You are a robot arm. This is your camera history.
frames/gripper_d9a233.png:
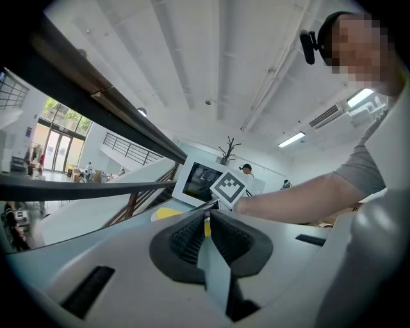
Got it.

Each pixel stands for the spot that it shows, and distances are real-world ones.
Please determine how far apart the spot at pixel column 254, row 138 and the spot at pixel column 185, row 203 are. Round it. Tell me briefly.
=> I'd say 15 ft.
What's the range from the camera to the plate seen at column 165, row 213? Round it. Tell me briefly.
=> Roughly 1 ft.
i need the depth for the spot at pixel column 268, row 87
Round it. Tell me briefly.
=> Approximately 6 ft.
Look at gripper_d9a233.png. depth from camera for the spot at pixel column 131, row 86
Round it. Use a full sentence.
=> The camera is 11 ft from the spot at pixel column 131, row 86.
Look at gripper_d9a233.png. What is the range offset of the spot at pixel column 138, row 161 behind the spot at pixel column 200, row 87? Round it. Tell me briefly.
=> About 5 ft.
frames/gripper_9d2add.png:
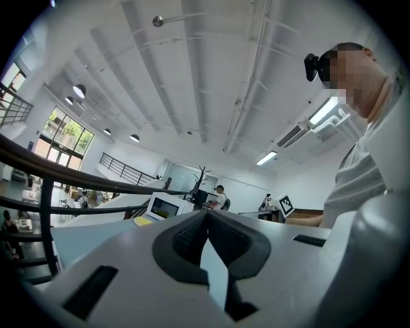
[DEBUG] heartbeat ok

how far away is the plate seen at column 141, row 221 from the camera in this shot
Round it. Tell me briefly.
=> It's about 2 ft away.
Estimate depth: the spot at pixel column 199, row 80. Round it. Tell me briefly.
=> It's about 7 ft away.
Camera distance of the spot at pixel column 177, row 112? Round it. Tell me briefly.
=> Roughly 12 ft from the viewpoint.
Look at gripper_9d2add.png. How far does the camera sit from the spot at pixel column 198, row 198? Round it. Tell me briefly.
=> About 9 ft from the camera.
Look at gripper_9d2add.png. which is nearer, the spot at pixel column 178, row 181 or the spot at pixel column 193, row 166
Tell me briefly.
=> That would be the spot at pixel column 193, row 166.
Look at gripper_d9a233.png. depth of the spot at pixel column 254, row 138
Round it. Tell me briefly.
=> It's 13 ft away.
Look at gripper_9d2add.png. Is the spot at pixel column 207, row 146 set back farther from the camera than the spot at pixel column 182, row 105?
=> yep
